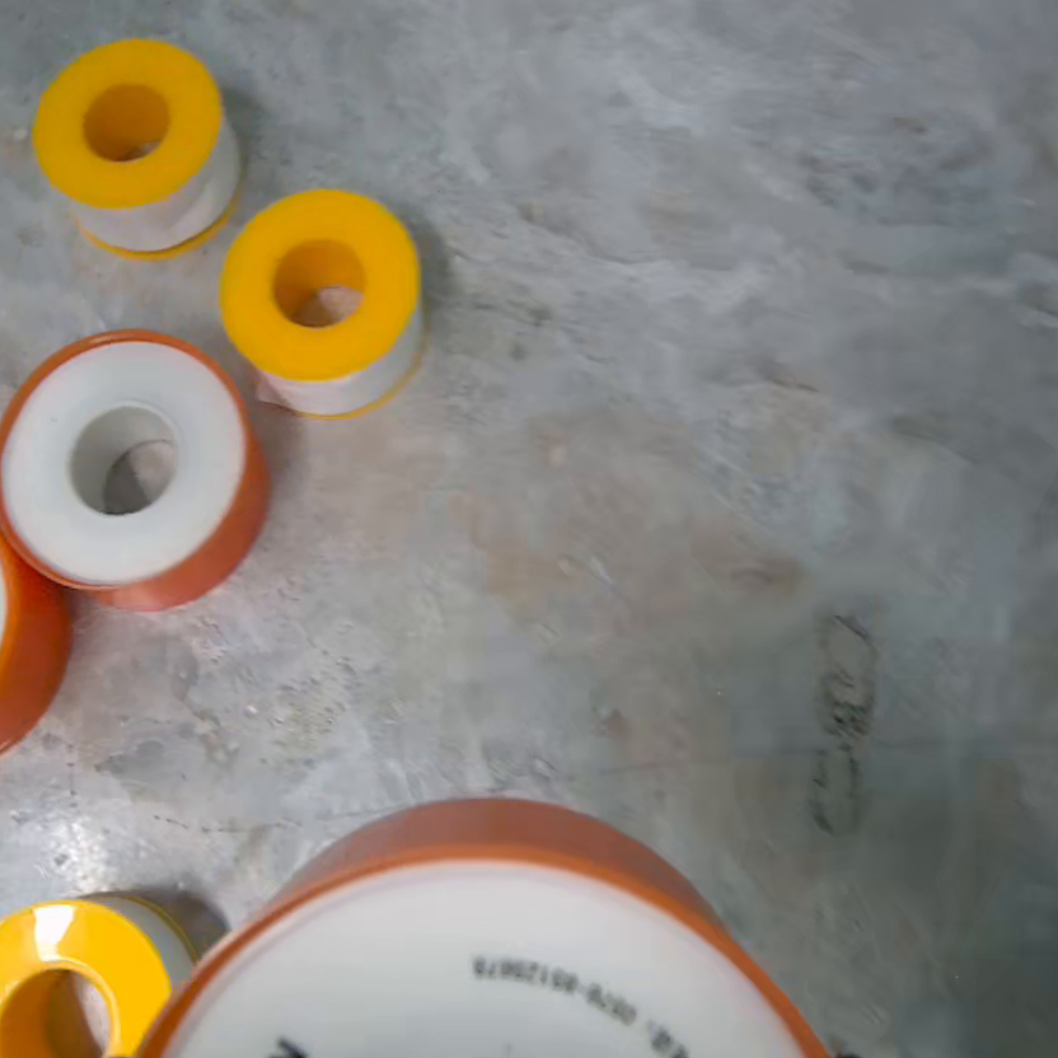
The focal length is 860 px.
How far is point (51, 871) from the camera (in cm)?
23.9
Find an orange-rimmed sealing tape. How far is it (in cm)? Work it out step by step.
Pixel: (129, 474)
Opposite edges: (9, 405), (259, 530)
Span in pixels = √((259 - 9)² + (530 - 405)²) = 280 px
Real span ≈ 7.9 cm
Distance = focal length × real span / span in pixels = 860 × 7.9 / 280 = 24.3 cm
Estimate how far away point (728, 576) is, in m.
0.247
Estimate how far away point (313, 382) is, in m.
0.244
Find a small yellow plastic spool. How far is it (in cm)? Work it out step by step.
Pixel: (323, 262)
Opposite edges: (221, 304), (420, 304)
Span in pixels = 420 - 221 = 199 px
Real span ≈ 5.8 cm
Distance = focal length × real span / span in pixels = 860 × 5.8 / 199 = 25.1 cm
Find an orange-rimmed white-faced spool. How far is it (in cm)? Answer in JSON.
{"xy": [485, 940], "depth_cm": 7.7}
